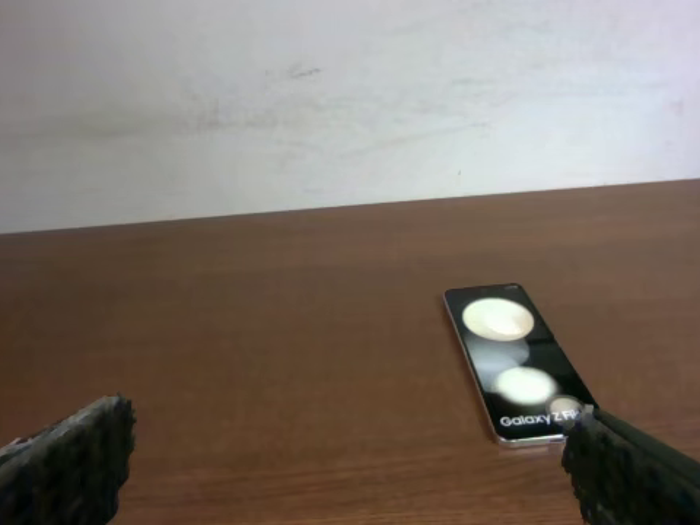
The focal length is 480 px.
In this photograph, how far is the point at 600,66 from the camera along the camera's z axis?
54.2 centimetres

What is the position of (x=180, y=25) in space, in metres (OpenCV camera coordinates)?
(-0.187, -0.261, 0.521)

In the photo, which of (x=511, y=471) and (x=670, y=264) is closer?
(x=511, y=471)

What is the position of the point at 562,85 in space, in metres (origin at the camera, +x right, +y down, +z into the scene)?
(0.251, -0.210, 0.553)

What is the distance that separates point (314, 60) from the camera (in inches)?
21.25

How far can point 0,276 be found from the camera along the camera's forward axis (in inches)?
21.32

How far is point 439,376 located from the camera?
0.343m

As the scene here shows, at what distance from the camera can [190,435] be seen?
0.317 metres

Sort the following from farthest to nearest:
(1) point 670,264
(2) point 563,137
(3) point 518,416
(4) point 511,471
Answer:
(2) point 563,137 → (1) point 670,264 → (3) point 518,416 → (4) point 511,471

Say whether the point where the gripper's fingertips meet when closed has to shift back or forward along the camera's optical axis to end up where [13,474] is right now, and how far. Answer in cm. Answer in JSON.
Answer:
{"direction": "back", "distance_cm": 2.9}

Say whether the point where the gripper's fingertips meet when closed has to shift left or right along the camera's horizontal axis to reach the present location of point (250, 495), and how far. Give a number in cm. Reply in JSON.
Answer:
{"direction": "left", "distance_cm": 5.9}

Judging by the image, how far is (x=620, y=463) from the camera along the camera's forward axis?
8.1 centimetres

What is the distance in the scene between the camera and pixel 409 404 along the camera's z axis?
0.324 metres

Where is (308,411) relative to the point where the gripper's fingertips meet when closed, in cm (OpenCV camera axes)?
(-3.0, 6.9, 23.1)

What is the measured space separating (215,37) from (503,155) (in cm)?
37.0

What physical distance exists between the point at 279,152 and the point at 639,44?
439mm

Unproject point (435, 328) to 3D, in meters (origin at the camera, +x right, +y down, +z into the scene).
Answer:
(0.071, 0.055, 0.392)

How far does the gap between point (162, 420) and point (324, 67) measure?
409 mm

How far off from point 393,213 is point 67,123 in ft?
1.345

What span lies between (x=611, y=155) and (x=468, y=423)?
0.457 metres

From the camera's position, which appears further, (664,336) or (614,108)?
(614,108)

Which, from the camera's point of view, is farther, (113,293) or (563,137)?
(563,137)

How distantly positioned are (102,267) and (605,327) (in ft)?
1.683

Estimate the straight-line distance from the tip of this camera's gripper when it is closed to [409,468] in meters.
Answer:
0.209

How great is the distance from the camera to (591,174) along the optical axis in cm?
60.8

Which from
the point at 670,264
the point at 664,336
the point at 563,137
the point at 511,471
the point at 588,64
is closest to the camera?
the point at 511,471

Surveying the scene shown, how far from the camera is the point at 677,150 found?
1.939 feet
